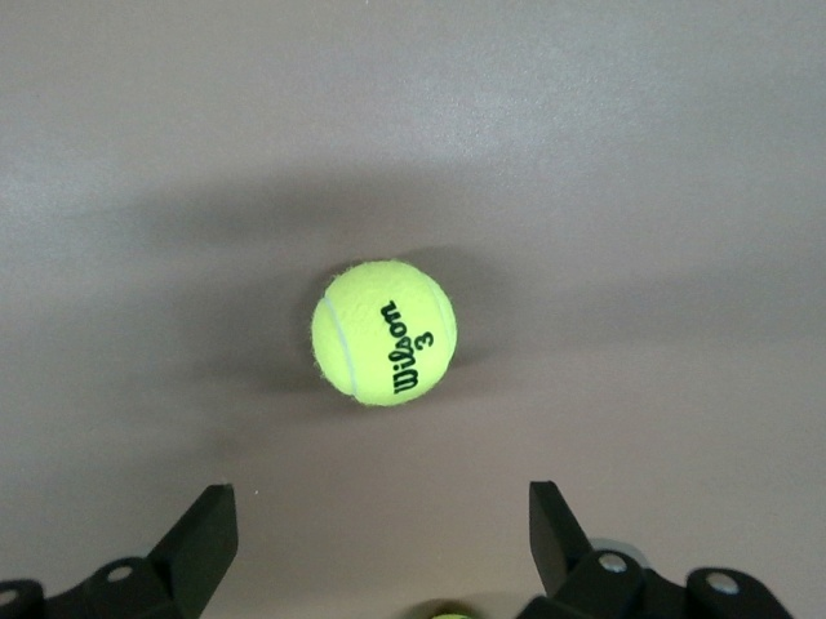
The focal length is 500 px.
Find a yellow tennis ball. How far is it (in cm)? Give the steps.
Location: (382, 319)
Edge pixels: (323, 297), (446, 370)
Size in the image = √((446 - 323)² + (370 - 297)²) = 143 px
Actual size ≈ 6.4 cm
Depth = focal length · actual size / size in the image = 500 · 6.4 / 143 = 22.4 cm
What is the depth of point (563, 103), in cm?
23.6
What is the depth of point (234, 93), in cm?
23.3
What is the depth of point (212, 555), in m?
0.131
